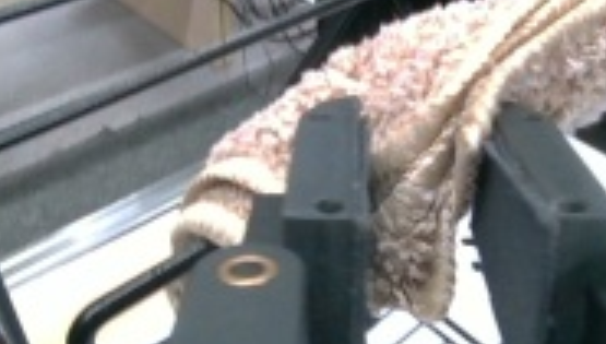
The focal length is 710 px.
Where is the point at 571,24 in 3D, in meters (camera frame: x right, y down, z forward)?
(0.045, -0.025, 0.114)

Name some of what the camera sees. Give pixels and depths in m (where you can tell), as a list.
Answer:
- rack [142,34]: 1.911 m
- cloth [470,119]

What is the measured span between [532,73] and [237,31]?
5.634 ft

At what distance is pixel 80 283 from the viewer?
1.594ft

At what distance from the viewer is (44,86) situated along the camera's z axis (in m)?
1.707

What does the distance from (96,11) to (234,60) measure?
0.472 metres

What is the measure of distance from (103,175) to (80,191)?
0.062m

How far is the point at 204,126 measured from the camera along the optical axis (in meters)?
1.618

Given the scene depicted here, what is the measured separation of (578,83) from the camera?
0.386 ft

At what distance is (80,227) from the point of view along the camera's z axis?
1338 mm

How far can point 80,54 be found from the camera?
5.977 feet

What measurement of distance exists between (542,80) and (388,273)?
42 millimetres

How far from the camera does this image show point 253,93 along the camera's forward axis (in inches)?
67.79

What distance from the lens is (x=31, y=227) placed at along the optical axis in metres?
1.360

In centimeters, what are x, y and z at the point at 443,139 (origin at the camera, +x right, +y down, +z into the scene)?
(1.9, -0.5, 9.6)
